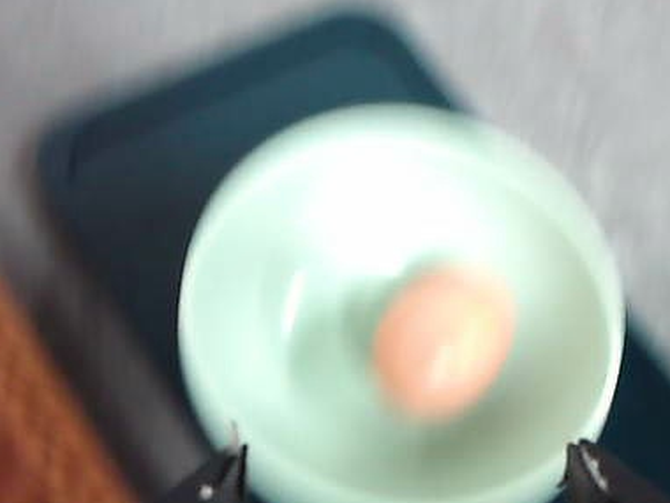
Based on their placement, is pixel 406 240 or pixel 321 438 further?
pixel 406 240

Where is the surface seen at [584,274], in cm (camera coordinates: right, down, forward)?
(8.4, 0.8, 26.4)

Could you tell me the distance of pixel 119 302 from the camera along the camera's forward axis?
29.8cm

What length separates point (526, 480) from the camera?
0.752 feet

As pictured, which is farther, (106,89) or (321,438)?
(106,89)

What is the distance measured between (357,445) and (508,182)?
0.11 metres

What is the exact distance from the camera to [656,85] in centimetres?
36.8

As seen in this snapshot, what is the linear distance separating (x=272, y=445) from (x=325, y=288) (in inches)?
3.14

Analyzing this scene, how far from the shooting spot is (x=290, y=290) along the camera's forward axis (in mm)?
289

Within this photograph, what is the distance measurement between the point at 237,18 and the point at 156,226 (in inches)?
4.19

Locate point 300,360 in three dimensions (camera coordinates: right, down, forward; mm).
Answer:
(-12, 39, 284)

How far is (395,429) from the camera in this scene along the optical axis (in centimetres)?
28.7

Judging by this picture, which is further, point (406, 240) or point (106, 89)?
point (106, 89)

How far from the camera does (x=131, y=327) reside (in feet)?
0.97

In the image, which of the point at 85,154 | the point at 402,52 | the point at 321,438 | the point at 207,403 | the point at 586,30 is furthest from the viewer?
the point at 586,30

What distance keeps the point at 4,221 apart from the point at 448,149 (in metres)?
0.17

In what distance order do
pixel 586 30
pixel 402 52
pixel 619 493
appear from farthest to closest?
pixel 586 30, pixel 402 52, pixel 619 493

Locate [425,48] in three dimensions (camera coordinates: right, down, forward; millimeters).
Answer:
(41, -91, 361)

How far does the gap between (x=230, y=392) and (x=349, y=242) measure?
8.7 cm

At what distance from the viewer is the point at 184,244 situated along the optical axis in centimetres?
31.1

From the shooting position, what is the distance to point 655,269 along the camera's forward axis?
0.33 m

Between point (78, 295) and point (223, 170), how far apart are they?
72 millimetres

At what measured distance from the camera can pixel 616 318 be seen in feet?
0.83
